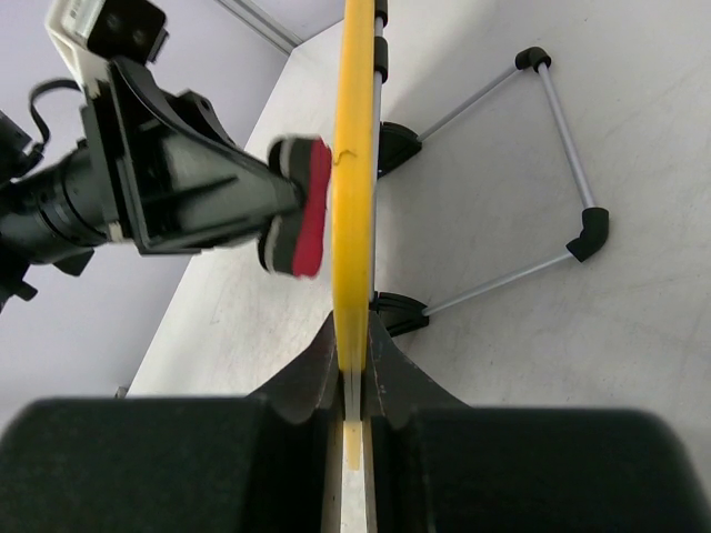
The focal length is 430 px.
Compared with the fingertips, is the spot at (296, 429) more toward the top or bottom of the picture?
The spot at (296, 429) is closer to the bottom edge than the fingertips.

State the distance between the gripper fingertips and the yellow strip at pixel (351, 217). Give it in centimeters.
About 8.1 cm from the yellow strip at pixel (351, 217).

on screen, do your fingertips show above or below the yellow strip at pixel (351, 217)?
In the camera image, the fingertips are below the yellow strip at pixel (351, 217).

